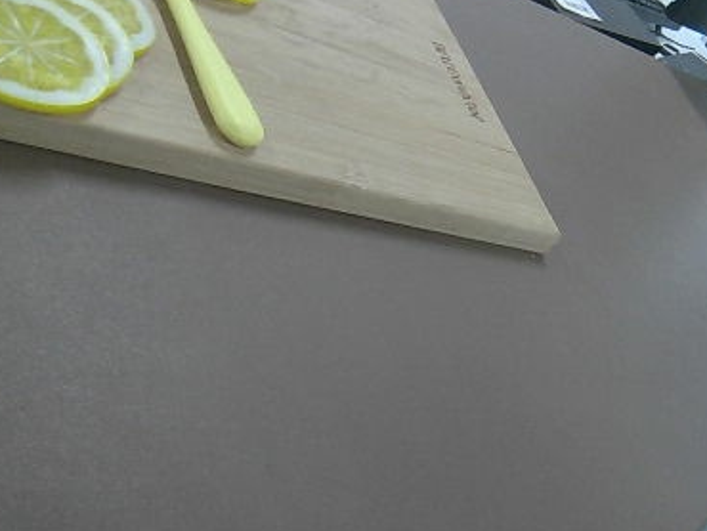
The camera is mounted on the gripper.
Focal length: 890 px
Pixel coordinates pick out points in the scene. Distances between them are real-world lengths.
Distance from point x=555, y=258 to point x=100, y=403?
approx. 303 millimeters

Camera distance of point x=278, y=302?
approx. 355 millimeters

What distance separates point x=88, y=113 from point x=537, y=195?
approx. 263 millimeters

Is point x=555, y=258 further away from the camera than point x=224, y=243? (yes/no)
yes

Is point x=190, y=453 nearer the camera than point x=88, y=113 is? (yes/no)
yes

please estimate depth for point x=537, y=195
approx. 508 millimeters

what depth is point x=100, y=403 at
approx. 280 millimeters

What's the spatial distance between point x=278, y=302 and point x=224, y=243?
approx. 32 millimeters

